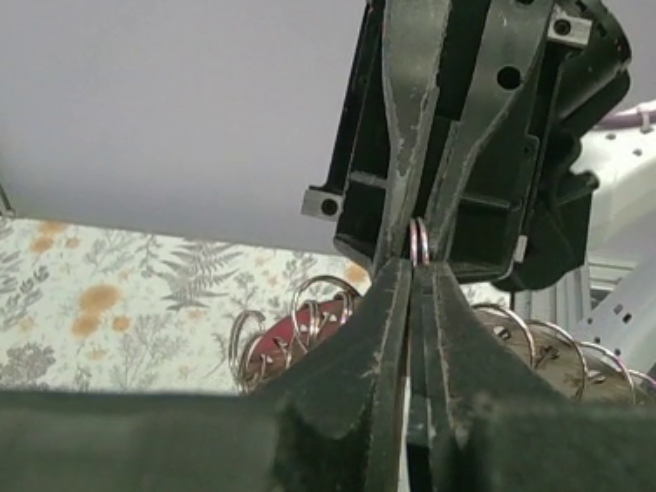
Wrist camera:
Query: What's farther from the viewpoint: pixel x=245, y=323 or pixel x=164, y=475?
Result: Pixel x=245, y=323.
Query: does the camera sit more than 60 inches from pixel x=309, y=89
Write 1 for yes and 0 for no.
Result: 0
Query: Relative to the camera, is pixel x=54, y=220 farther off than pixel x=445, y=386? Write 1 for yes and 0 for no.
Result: 1
